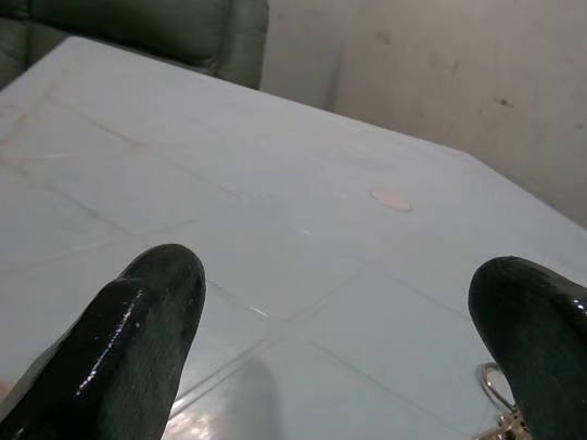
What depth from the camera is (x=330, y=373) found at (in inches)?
8.59

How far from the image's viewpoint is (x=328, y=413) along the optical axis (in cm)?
19.5

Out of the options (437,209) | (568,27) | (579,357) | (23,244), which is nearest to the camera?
(579,357)

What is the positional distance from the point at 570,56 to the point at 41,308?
99.6 centimetres

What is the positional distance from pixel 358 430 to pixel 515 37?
39.53 inches

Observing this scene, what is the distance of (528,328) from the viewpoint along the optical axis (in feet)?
0.26

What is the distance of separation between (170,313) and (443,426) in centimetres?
18.1

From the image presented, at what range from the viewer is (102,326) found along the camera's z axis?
0.07m

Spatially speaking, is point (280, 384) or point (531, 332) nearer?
point (531, 332)

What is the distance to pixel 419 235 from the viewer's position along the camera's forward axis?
1.366 feet

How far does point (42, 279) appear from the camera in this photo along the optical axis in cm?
21.5

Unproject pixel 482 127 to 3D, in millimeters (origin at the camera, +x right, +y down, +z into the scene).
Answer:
(430, -211, 986)

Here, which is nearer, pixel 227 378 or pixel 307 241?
pixel 227 378

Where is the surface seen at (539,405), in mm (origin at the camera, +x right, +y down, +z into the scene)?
(44, 33, 75)

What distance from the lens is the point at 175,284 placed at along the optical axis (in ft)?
0.27

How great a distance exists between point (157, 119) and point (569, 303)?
1.492 ft

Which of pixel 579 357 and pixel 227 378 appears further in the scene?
pixel 227 378

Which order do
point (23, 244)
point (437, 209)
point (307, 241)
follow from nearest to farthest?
point (23, 244), point (307, 241), point (437, 209)

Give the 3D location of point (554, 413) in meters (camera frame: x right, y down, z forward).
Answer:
(0.044, 0.033, 0.071)

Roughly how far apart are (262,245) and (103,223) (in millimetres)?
102

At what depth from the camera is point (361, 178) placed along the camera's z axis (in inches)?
20.29

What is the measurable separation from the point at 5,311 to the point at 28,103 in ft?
0.89

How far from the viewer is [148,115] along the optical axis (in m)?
0.47
